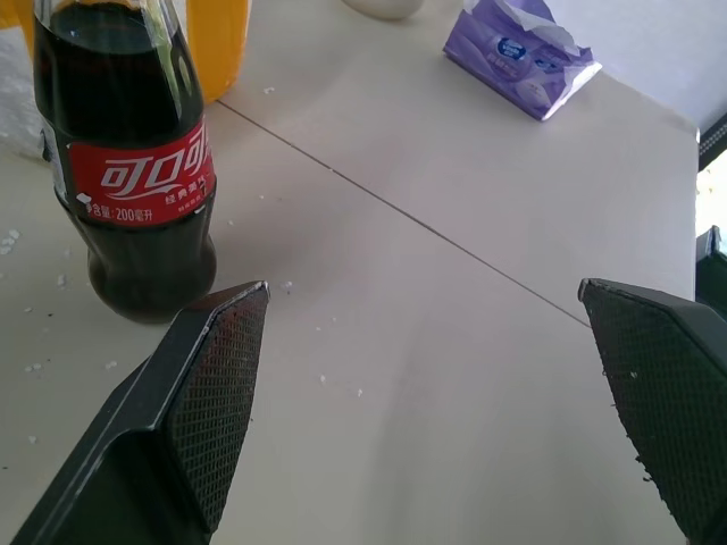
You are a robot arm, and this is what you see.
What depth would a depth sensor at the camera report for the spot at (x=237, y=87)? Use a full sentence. The camera sees the spot at (x=237, y=87) at a depth of 34.8 centimeters.
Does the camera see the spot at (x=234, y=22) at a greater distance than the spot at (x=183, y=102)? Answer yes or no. Yes.
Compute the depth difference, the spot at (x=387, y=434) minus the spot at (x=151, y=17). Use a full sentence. Along the depth axis, the spot at (x=387, y=434) lies beyond the spot at (x=151, y=17) by 9.2 centimeters.
